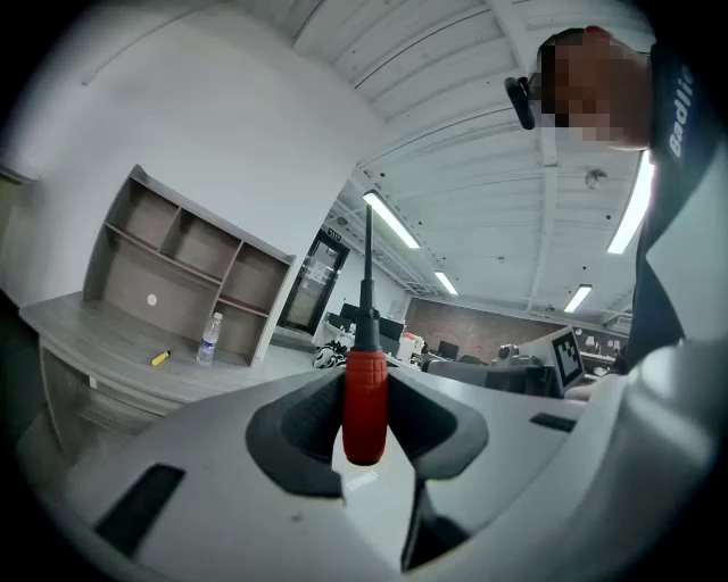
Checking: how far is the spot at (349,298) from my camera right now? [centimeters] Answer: Its depth is about 461.6 cm.
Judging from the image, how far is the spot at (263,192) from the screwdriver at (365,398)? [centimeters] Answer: They're about 100.6 cm apart.
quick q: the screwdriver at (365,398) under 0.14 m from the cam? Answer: Yes.
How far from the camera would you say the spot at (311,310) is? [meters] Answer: Close to 4.042 m.
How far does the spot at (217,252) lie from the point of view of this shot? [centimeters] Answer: Roughly 65.8 cm.
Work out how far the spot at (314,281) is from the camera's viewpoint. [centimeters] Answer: Approximately 401.9 cm.
